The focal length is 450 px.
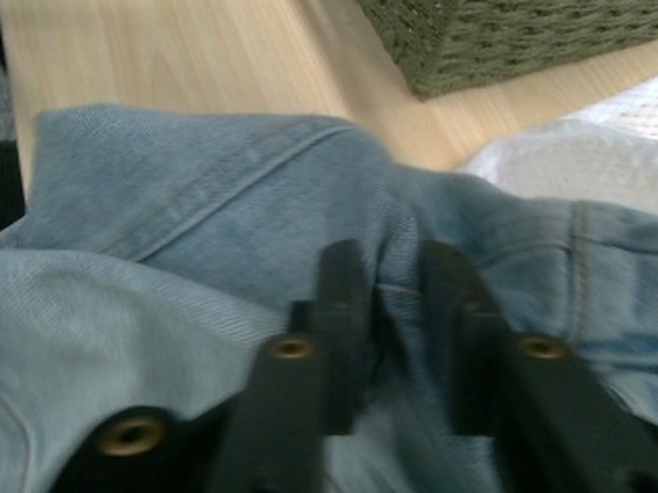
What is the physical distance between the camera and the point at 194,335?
0.395 feet

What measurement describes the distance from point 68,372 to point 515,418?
0.350 ft

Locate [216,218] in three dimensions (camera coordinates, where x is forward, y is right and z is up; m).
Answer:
(0.138, -0.034, 0.008)

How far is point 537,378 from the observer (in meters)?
0.06

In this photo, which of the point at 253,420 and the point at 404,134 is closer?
the point at 253,420

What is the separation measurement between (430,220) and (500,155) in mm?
101

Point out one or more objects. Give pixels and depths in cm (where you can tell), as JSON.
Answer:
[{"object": "bag", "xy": [652, 155]}, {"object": "denim", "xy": [169, 206], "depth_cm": 14.5}]

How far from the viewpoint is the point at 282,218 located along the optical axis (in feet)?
0.44

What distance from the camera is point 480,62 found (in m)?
0.22

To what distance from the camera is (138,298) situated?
12.2cm

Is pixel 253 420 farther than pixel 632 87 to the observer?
No

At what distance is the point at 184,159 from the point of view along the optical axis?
15.4cm

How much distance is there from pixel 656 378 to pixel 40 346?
15.1 centimetres

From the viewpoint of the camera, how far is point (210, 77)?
0.23 m

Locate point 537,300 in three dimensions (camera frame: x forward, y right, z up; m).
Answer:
(0.107, 0.051, -0.013)

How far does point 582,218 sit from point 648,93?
192 mm

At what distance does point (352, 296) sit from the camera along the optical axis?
0.258 ft

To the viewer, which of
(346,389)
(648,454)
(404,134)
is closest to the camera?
(648,454)
